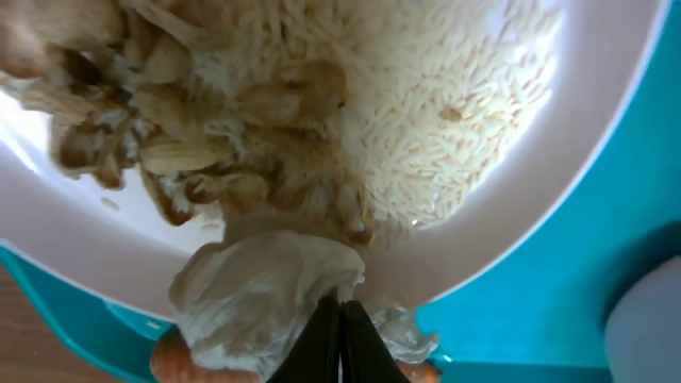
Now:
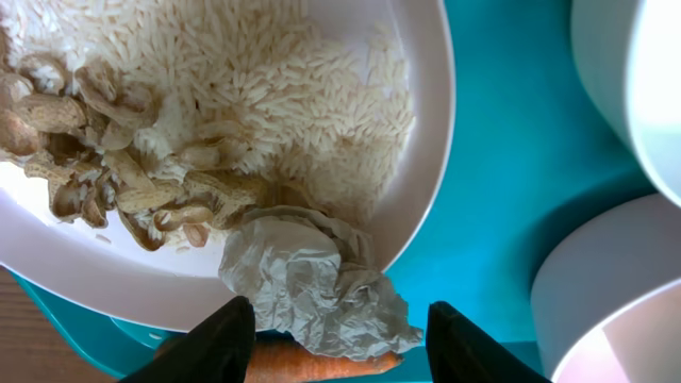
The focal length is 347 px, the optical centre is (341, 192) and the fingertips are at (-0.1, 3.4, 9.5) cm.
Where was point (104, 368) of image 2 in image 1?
[85, 354]
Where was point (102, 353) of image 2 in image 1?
[86, 338]
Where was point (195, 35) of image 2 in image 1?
out of view
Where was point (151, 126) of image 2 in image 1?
[213, 54]
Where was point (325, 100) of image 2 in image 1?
[441, 53]
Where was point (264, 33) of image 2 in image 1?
out of view
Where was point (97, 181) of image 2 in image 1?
[119, 126]
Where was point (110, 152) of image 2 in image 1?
[146, 87]
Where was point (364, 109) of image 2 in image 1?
[486, 72]
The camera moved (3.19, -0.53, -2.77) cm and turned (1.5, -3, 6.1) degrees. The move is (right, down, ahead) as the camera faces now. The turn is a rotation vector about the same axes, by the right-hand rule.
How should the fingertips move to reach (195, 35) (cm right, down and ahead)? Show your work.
In image 1: out of view, so can't triangulate
Depth ≈ 10.1 cm
Right of the camera = (x − centre x) × depth ÷ focal length = (195 − 341) × 10.1 ÷ 347 = -4.2 cm
Down from the camera = (y − centre y) × depth ÷ focal length = (35 − 192) × 10.1 ÷ 347 = -4.6 cm
From the fingertips = (right, down, depth) − fingertips = (-4.2, -4.6, 10.1) − (-0.1, 3.4, 9.5) = (-4.1, -8.0, 0.6) cm
Would the fingertips close on that exact spot? no
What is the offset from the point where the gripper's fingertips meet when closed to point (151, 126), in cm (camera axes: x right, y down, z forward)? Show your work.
In image 1: (213, 54)
Lens distortion: small
Corrected for the turn = (213, 54) rotated by (-1.5, 3, -6.1) degrees = (221, 80)
Shift in x = 221 − 151 = 70 px
Pixels from centre = 221 − 341 = -120 px
Depth = (focal length × move right − pixels from centre × move ahead) ÷ shift = (347 × 3.19 − (-120) × (-2.77)) ÷ 70 = (1106.93 − 332.4) ÷ 70 = 774.53 ÷ 70 = 11.1 cm
Right of the camera = (x − centre x) × depth ÷ focal length = (151 − 341) × 11.1 ÷ 347 = -6.1 cm
Down from the camera = (y − centre y) × depth ÷ focal length = (126 − 192) × 11.1 ÷ 347 = -2.1 cm
From the fingertips = (right, down, depth) − fingertips = (-6.1, -2.1, 11.1) − (-0.1, 3.4, 9.5) = (-6.0, -5.5, 1.6) cm
Would the fingertips close on that exact spot? no
